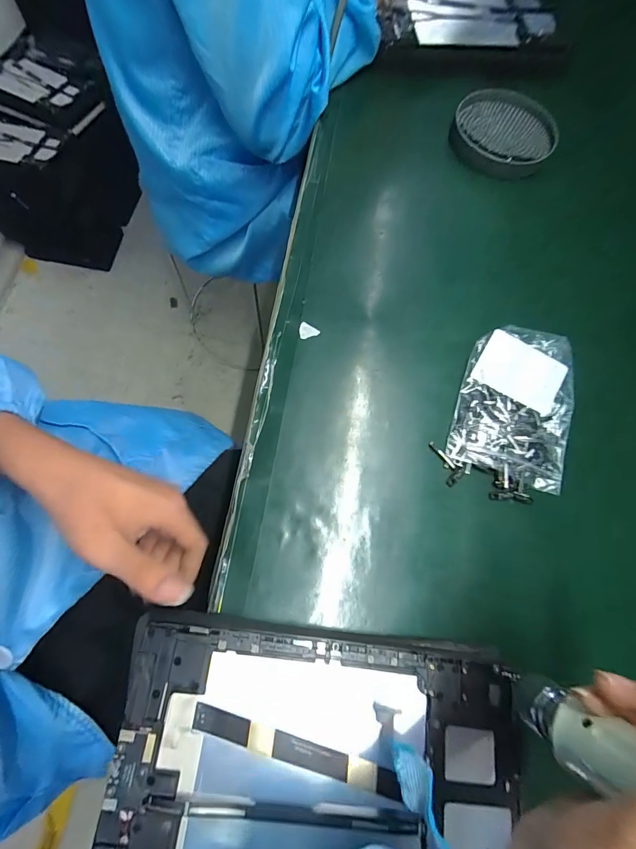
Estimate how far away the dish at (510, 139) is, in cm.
44.6
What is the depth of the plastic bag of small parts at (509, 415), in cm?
32.5
